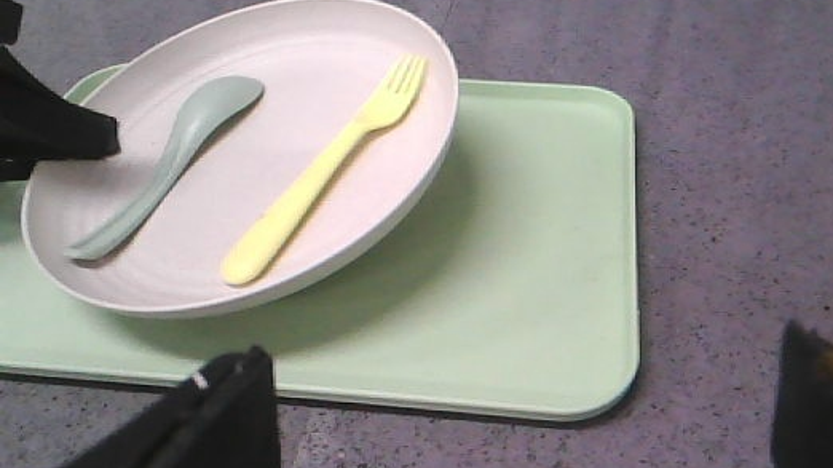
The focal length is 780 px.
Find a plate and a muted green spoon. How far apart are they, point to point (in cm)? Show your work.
Plate: at (321, 53), depth ≈ 49.8 cm
Muted green spoon: at (217, 101), depth ≈ 48.3 cm
Gap across the image ≈ 6.8 cm
Depth gap = 49.8 − 48.3 = 1.5 cm
Distance = √(gap across the image² + depth gap²) = √(6.8² + 1.5²) = 7.0 cm
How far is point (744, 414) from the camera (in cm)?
34.0
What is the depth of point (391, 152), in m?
0.431
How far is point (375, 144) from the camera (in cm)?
44.3
